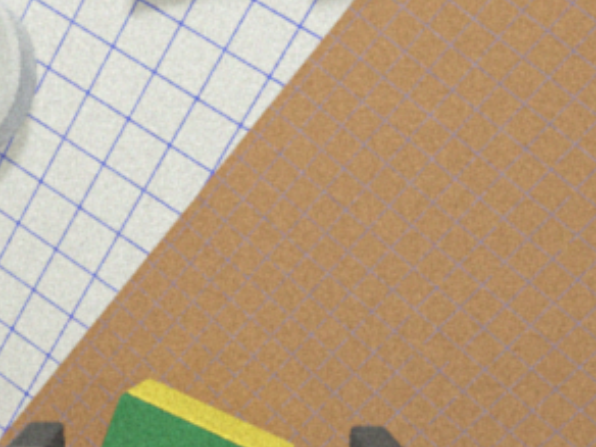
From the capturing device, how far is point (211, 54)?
317mm

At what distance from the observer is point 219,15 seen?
1.041 feet

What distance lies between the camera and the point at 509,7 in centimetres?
30.4

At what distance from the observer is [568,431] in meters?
0.291

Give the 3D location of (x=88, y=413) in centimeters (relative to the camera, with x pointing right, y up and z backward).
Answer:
(-11.5, -10.4, -31.2)

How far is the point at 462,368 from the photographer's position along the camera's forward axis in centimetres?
29.7

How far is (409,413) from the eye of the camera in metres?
0.298

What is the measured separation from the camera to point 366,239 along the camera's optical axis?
0.304 metres

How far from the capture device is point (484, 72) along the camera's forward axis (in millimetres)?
304

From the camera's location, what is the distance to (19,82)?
1.013 feet
